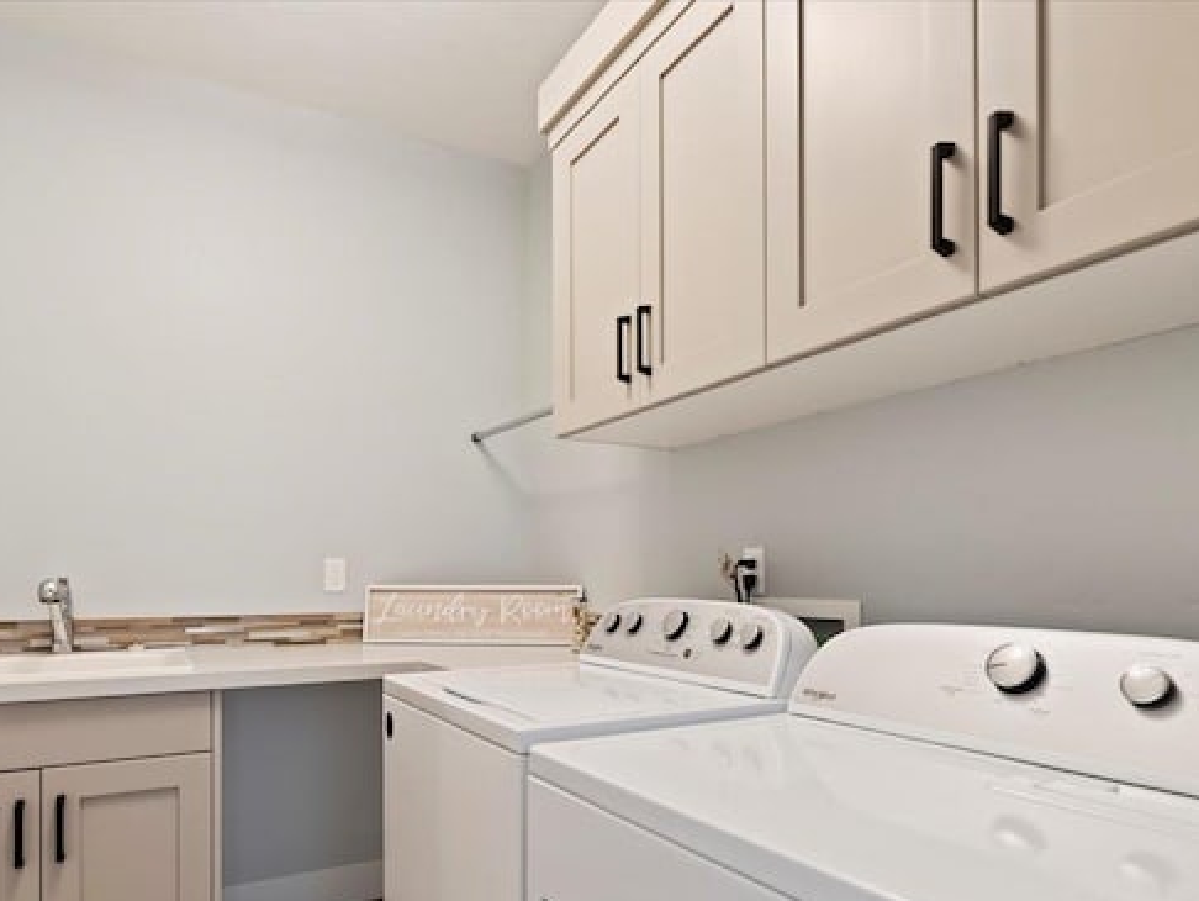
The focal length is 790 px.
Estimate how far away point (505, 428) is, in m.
2.842
